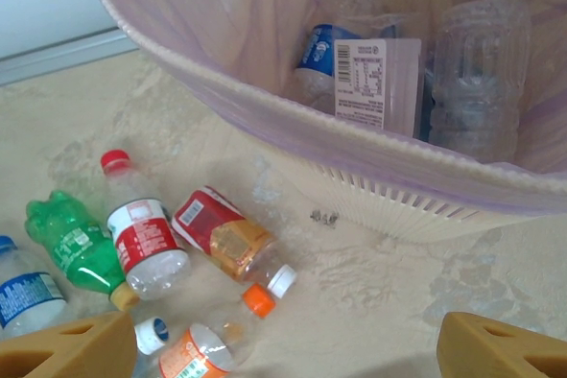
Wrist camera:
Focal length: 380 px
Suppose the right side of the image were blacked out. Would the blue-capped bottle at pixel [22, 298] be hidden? No.
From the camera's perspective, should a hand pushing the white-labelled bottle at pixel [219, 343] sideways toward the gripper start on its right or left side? Left.
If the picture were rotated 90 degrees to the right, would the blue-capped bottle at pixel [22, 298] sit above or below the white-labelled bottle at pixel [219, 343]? Above.
